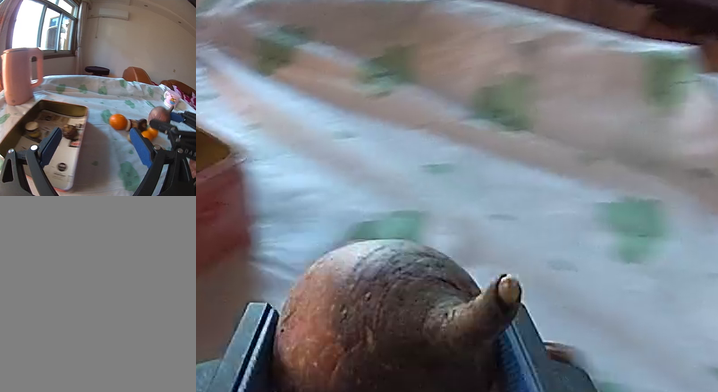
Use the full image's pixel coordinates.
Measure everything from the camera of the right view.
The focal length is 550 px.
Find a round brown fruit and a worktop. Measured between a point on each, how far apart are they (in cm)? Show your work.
Round brown fruit: at (375, 364), depth ≈ 9.2 cm
Worktop: at (465, 131), depth ≈ 36.7 cm
Offset across the image ≈ 8.5 cm
Depth offset = 36.7 − 9.2 = 27.5 cm
Straight-line distance = √(offset across the image² + depth offset²) = √(8.5² + 27.5²) = 28.8 cm
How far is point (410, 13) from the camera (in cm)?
43.4
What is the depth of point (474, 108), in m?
0.393
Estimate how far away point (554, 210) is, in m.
0.306
